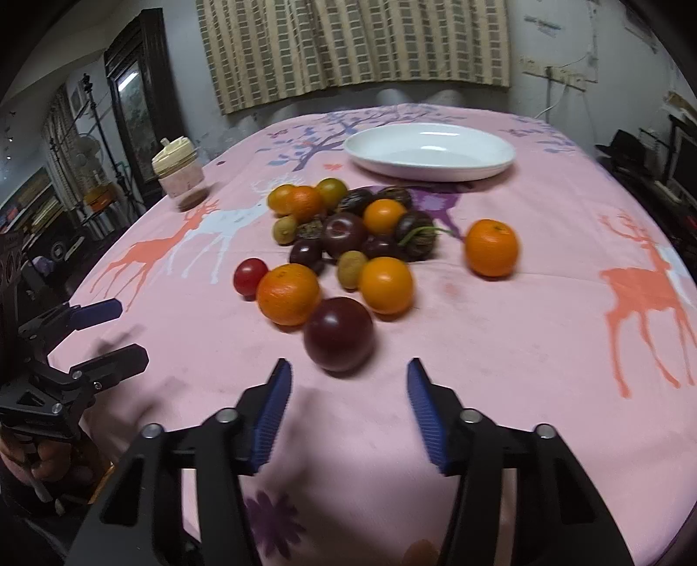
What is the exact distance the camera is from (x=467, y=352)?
0.142 m

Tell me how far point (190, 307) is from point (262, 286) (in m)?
0.097

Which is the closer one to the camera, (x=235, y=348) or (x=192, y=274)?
(x=235, y=348)

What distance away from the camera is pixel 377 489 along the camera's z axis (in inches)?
3.73

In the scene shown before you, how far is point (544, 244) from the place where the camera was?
194 millimetres

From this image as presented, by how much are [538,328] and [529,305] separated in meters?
0.020

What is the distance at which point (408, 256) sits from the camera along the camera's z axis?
0.203 meters

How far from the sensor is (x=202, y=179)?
0.389m

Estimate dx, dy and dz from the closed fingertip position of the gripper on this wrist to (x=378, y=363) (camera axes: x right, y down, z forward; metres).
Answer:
(0.015, 0.001, 0.020)

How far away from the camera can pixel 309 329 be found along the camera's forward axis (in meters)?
0.140

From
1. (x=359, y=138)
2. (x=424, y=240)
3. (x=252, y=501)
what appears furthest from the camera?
(x=359, y=138)

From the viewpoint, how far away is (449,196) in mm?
270

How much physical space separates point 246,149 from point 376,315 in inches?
24.25

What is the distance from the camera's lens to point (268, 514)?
0.287 ft

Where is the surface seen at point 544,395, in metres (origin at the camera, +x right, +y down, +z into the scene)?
(0.106, 0.054, 0.111)

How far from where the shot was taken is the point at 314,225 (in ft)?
0.764

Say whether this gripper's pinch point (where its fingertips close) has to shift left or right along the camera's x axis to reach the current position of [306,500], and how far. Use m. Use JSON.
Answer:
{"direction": "left", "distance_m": 0.021}

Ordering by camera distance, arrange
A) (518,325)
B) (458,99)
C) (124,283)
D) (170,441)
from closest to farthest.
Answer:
(170,441)
(518,325)
(124,283)
(458,99)

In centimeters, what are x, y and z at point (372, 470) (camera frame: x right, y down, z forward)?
(1.0, 7.8, 10.2)

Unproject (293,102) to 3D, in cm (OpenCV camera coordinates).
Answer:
(-28.4, -97.5, 107.0)

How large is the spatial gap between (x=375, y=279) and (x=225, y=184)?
407 millimetres

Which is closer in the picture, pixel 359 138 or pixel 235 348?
pixel 235 348

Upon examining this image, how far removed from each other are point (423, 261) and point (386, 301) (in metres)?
0.065

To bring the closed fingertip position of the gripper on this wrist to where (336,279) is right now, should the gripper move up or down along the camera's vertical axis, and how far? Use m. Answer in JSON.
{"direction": "up", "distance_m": 0.050}

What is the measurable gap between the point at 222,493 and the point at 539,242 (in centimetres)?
27.0

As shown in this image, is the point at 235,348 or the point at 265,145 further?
the point at 265,145

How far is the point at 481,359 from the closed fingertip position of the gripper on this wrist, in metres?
0.073
